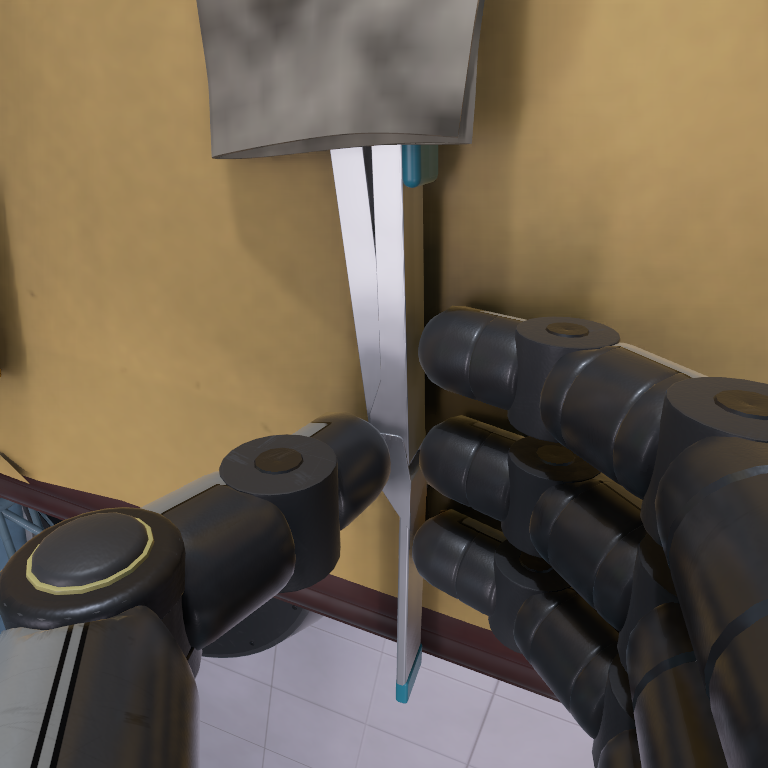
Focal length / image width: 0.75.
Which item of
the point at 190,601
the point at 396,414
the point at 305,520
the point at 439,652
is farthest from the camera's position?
the point at 439,652

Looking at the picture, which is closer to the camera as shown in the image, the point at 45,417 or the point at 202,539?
the point at 202,539

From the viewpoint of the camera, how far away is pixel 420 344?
0.464 ft

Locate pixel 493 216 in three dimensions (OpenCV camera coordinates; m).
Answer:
(0.026, -0.040, 0.142)

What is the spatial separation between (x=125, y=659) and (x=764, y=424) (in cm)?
9.4

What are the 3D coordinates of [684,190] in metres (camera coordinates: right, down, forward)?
(0.066, -0.042, 0.128)

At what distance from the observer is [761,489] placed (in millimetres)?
68

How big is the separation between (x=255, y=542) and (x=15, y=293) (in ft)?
0.464

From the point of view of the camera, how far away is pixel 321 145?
0.423ft

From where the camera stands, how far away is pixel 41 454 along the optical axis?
0.222 meters

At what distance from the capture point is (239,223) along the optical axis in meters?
0.162

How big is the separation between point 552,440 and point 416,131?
6.8cm

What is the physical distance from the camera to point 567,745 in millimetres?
1242

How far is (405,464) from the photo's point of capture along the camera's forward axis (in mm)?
155

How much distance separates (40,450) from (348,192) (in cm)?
16.4

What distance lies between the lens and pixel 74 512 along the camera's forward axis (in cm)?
23.3

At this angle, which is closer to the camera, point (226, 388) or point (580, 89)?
point (580, 89)

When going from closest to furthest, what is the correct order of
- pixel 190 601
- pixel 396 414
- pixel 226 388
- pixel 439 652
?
pixel 190 601, pixel 396 414, pixel 226 388, pixel 439 652

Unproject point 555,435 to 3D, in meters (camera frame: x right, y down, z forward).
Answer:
(0.034, 0.010, 0.117)

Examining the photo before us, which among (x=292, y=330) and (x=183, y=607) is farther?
(x=292, y=330)

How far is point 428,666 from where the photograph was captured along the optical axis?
127.0 centimetres

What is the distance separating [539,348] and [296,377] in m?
0.082

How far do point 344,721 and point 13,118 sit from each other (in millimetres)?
1540
